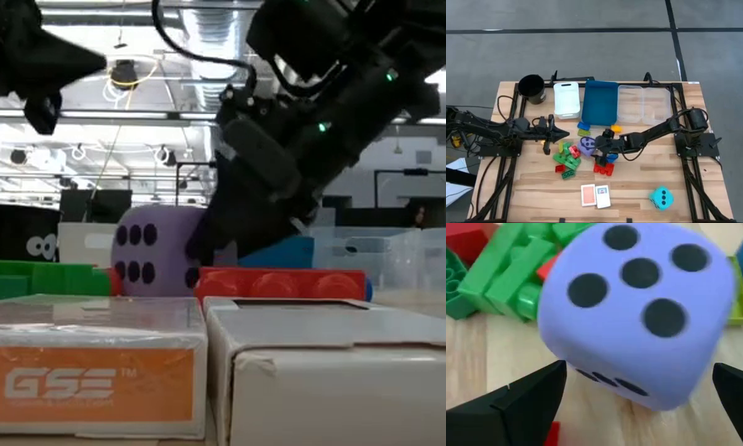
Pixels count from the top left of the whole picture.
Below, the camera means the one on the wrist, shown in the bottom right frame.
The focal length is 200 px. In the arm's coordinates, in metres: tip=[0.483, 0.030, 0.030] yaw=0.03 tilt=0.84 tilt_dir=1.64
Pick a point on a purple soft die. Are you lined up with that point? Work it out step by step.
Purple soft die: at (633, 309)
Where the gripper would land if it went straight down: (641, 369)
Error right in the image ≈ -0.004 m
Error up in the image ≈ 0.010 m
Image right, in the arm's axes = (cos(yaw), sin(yaw)) = (cos(0.03), sin(0.03)) = (1.000, 0.030)
Image up, in the arm's axes = (-sin(yaw), cos(yaw)) = (-0.030, 1.000)
Move = error right · image right + error up · image up = -0.004 · (1.000, 0.030) + 0.010 · (-0.030, 1.000) = (-0.004, 0.010) m
Goal = tip + move = (0.483, 0.030) + (-0.004, 0.010) = (0.479, 0.040) m
Length of the move = √((-0.004)² + 0.010²) = 0.011 m
Lined up (within 0.02 m)? 0.011 < 0.02, so yes
